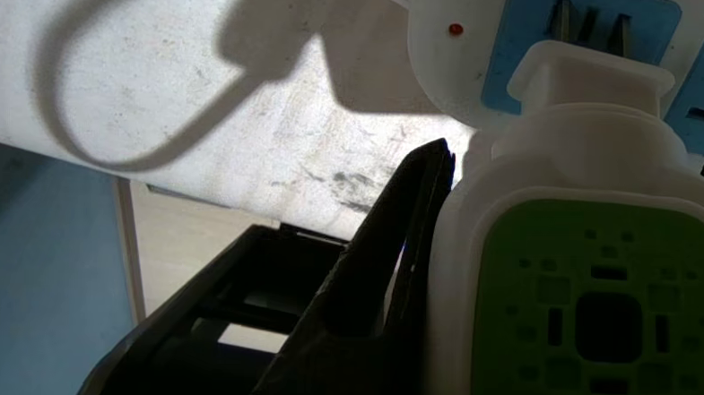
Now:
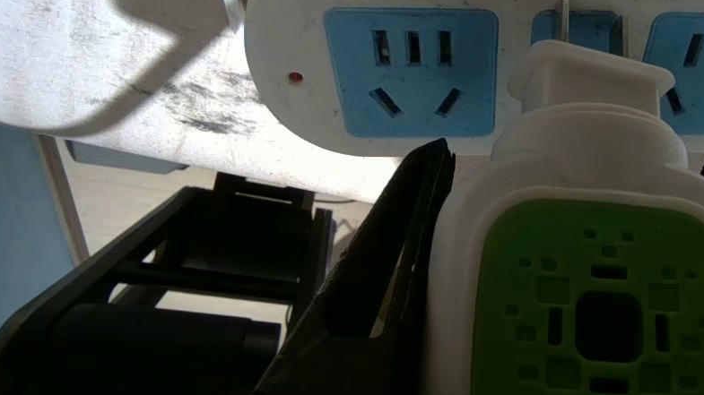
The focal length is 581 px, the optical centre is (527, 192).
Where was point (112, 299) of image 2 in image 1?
[193, 334]
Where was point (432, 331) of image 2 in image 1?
on the gripper
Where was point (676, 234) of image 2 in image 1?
on the gripper
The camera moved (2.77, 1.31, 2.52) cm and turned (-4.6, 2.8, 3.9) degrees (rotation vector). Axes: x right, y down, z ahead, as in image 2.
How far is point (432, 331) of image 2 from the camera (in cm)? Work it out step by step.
In image 1: it moves with the camera, so can't triangulate
Estimated depth: about 7.9 cm
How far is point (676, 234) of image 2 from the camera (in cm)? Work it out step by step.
In image 1: it moves with the camera, so can't triangulate
Estimated depth: about 8.0 cm
